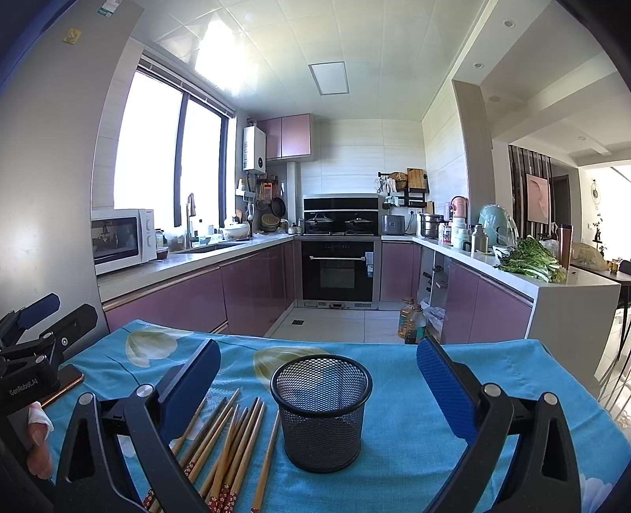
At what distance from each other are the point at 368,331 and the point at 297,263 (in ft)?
3.398

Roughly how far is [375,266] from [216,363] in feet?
7.941

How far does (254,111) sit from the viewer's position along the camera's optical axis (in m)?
2.290

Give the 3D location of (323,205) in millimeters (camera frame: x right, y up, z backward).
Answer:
(82, 802, -2800)

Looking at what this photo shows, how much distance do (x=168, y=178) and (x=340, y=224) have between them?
183.3cm

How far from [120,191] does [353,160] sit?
2.544m

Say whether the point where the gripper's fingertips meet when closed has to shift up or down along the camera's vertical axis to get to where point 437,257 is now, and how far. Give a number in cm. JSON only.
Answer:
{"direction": "up", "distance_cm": 14.9}

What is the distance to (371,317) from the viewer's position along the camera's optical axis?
7.709ft

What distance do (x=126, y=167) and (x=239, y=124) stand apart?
5.095 feet

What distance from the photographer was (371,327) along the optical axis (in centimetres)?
213.9

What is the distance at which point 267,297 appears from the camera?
192.9cm

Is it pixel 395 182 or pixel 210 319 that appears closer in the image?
pixel 210 319

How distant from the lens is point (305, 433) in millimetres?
171

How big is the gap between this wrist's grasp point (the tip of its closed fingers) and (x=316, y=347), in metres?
0.291

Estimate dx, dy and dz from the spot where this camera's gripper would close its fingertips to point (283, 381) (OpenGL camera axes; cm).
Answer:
(-3.3, -6.6, -8.3)

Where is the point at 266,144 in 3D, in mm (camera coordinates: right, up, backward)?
(-622, 1581, -2631)

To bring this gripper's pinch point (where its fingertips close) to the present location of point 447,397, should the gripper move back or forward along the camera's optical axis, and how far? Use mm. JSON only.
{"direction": "back", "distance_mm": 54}

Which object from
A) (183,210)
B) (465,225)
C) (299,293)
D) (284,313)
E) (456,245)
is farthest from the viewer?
(299,293)

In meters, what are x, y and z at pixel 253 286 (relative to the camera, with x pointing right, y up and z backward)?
(-0.443, -0.095, -1.658)

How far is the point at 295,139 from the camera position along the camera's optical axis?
256.7 cm

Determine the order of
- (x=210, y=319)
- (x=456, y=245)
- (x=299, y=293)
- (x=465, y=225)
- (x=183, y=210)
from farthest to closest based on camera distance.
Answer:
(x=299, y=293), (x=183, y=210), (x=465, y=225), (x=456, y=245), (x=210, y=319)

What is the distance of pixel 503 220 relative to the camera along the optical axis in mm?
1271

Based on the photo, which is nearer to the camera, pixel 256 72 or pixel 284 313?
pixel 256 72

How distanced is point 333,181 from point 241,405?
2.920 m

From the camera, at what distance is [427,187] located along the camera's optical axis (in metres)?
2.611

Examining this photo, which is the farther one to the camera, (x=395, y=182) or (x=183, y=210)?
(x=395, y=182)

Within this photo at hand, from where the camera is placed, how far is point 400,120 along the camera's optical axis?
2.530 meters
